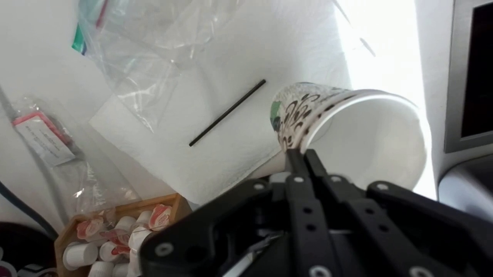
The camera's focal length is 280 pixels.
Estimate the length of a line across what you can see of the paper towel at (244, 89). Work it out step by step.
True size ~ 28.7 cm
Edge pixels: (141, 164), (344, 18)
Size in the image = sqrt((344 - 141)**2 + (164 - 18)**2) = 250 px
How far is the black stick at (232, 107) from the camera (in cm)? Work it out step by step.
True size ~ 12.1 cm
Edge pixels: (189, 145), (265, 79)
Size in the image = sqrt((265 - 189)**2 + (145 - 79)**2) = 101 px
Depth = focal length * true size / size in the image = 280 * 12.1 / 101 = 33.5 cm
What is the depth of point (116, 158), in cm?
35.9
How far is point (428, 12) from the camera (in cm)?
26.9
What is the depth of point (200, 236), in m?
0.091
